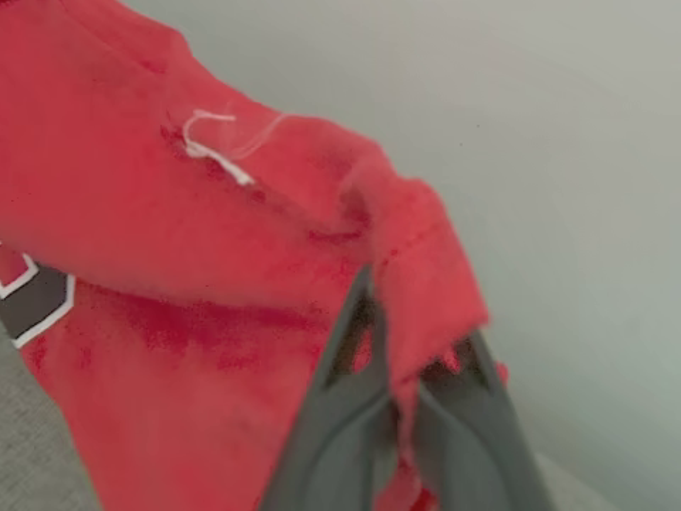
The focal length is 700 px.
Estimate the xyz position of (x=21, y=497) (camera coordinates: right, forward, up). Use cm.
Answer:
(-9.5, 21.6, -7.3)

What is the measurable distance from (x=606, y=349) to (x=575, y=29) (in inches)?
7.02

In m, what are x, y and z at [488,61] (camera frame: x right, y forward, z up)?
(0.068, 0.314, 0.089)

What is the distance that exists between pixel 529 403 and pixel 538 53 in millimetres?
221

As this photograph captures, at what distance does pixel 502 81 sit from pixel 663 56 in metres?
0.072

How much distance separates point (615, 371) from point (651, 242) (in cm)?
9.1

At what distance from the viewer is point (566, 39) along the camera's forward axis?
290mm

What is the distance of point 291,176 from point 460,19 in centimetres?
19.6

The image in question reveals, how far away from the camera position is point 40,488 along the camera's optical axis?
0.717 feet

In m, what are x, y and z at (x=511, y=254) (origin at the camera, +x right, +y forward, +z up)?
(0.092, 0.370, 0.000)

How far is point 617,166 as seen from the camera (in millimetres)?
310

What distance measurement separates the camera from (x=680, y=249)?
0.316 m

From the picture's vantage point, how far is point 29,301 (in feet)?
0.798

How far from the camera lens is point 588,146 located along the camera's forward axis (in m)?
0.312

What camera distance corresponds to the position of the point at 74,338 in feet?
0.761

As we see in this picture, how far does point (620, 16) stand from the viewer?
27.3 centimetres

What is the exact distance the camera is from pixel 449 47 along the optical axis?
32.2 centimetres
